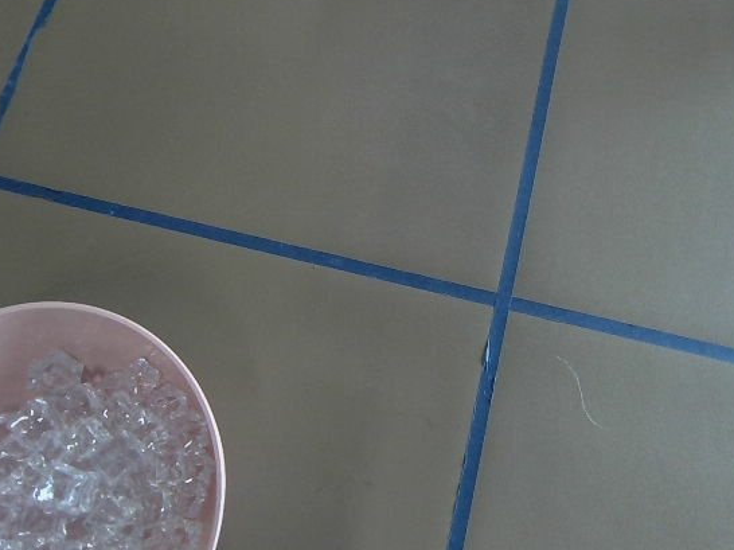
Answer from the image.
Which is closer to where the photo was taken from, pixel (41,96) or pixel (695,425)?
pixel (695,425)
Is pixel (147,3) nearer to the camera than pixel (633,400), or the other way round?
pixel (633,400)
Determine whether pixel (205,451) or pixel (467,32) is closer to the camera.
pixel (205,451)
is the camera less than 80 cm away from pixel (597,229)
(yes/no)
yes
